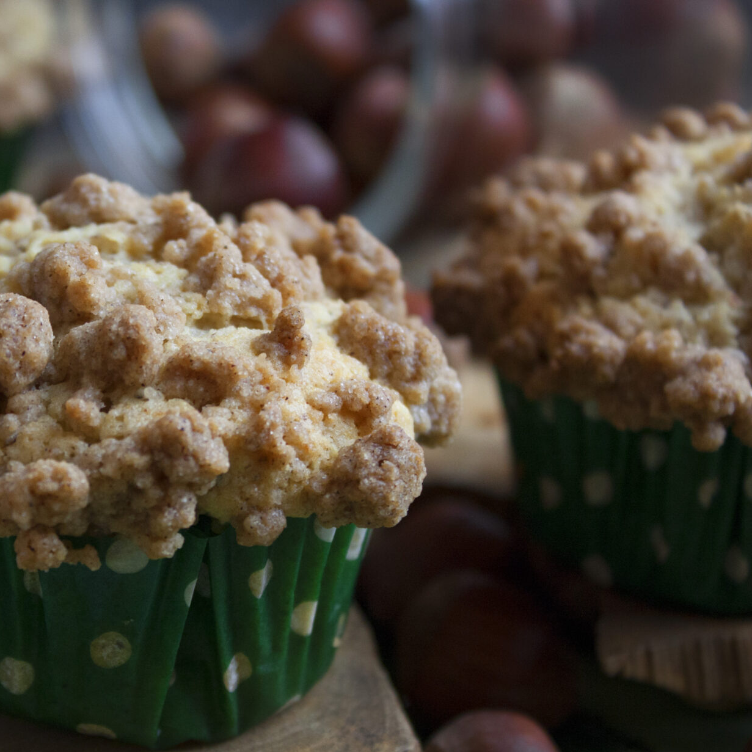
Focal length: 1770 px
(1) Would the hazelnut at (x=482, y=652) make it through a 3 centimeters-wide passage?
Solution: yes
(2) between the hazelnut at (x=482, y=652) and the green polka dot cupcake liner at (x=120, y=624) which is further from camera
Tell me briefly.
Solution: The hazelnut, it's more distant.
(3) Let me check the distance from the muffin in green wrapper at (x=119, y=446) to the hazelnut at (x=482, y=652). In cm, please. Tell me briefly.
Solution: About 7.1 centimeters.
